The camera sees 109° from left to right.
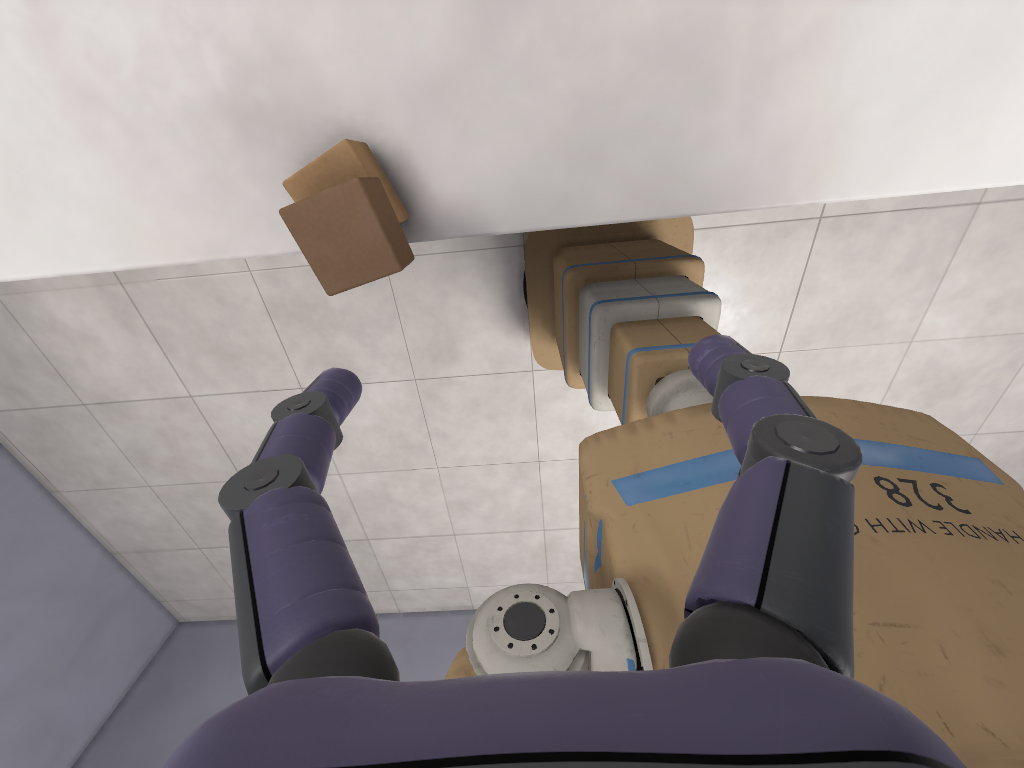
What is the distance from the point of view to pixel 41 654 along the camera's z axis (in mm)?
1834

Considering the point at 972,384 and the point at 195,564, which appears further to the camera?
the point at 195,564

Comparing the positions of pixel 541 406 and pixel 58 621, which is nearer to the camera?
pixel 541 406

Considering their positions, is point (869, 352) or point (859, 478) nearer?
point (859, 478)

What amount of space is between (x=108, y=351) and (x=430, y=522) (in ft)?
5.19

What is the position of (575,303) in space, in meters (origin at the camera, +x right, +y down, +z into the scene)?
(0.154, -0.196, 0.891)

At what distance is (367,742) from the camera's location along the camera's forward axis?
35 millimetres

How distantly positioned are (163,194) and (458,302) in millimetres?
966

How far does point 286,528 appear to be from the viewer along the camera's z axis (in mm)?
71

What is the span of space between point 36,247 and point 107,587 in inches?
108.13

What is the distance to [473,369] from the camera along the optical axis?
153.0 centimetres

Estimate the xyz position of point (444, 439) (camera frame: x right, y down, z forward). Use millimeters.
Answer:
(-316, 260, 1717)

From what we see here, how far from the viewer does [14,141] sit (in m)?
0.42

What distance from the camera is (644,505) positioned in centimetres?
35.8

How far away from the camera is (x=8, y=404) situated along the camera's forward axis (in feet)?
5.37

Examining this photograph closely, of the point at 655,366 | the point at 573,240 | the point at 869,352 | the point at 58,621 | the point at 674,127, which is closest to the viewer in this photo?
the point at 674,127

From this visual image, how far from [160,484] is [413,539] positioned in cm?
131.0

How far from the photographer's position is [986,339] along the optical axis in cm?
144.5

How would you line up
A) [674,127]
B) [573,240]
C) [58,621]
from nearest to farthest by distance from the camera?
1. [674,127]
2. [573,240]
3. [58,621]

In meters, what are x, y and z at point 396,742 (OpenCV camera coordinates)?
(-0.011, 0.033, 0.034)

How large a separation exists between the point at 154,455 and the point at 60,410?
1.300 ft

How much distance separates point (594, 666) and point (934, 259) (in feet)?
6.17

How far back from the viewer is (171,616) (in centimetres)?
248.1
